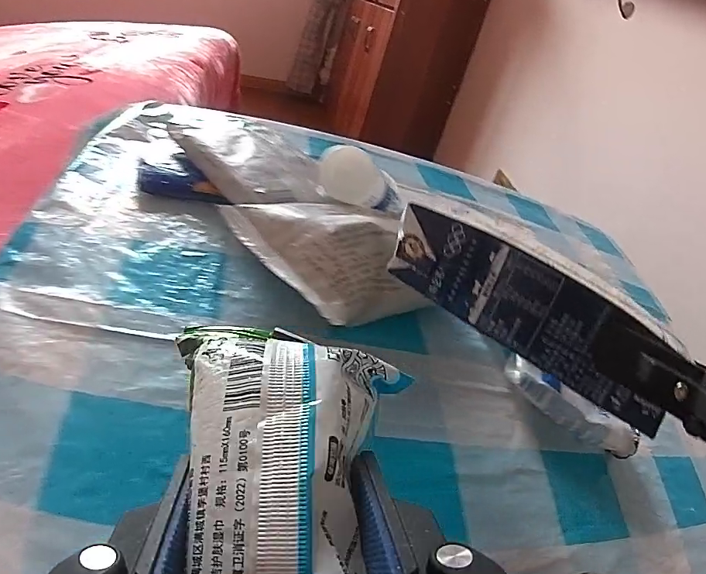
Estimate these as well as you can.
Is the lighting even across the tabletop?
No, light glares off the shiny plastic table cover, especially towards the left.
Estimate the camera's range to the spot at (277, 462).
9.4 cm
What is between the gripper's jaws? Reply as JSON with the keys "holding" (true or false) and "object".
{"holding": true, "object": "white plastic packet with a barcode and Chinese text"}
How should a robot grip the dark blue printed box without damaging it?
Grip it gently on opposite sides, since squeezing too hard could crush it.
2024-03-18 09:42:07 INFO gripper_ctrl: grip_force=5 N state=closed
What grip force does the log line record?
The log line records a grip force of 5 N.
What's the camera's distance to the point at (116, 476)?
14.4 cm
